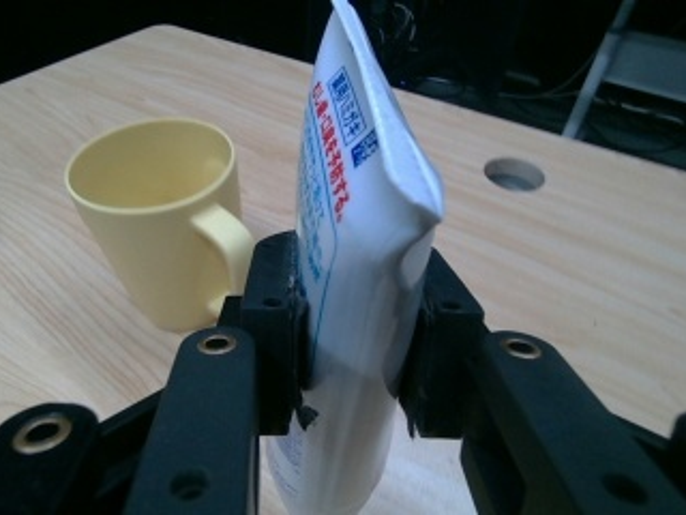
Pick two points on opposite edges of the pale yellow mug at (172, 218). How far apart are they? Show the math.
Physical span: about 7.6 cm
Edges: (109, 258), (237, 179)
Span in the image = sqrt((237 - 109)^2 + (258 - 179)^2) = 150 px
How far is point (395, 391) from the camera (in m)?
0.085
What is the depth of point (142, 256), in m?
0.227
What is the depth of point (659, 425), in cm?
23.7
